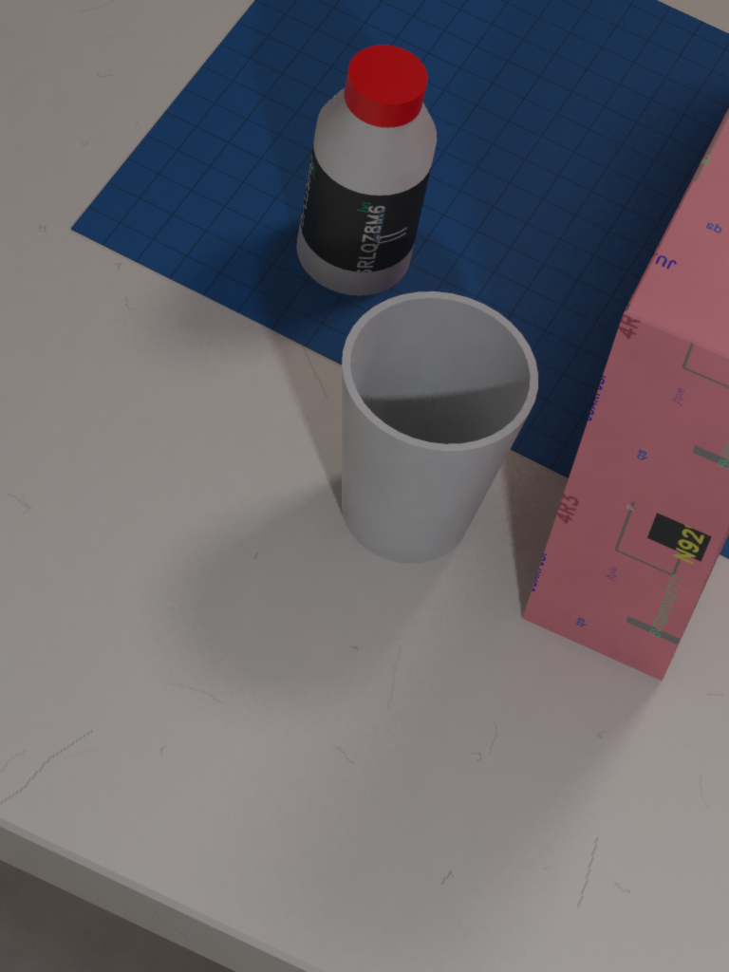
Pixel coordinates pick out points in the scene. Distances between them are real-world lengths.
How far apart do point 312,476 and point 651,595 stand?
0.147m

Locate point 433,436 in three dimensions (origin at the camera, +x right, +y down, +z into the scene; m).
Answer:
(0.026, -0.019, 1.044)

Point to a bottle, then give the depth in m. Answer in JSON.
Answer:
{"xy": [368, 175], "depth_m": 1.041}

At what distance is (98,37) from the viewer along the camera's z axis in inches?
45.77

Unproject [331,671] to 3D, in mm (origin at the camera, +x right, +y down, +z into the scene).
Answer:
(-12, 68, 1001)

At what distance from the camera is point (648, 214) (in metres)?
1.144

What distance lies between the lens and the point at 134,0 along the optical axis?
3.862ft

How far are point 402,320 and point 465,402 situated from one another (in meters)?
0.047

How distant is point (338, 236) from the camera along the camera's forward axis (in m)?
1.073

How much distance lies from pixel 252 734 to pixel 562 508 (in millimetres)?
138

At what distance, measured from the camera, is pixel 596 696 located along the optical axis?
39.74 inches

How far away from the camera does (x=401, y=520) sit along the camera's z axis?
1.003 m

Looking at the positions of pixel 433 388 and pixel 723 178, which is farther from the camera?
pixel 433 388

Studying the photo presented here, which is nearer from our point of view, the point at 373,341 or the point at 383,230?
the point at 373,341

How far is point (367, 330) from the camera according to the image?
0.985 m

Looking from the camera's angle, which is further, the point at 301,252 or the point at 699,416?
the point at 301,252

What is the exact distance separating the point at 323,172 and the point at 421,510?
5.80 inches

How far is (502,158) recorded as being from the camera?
115.2 centimetres
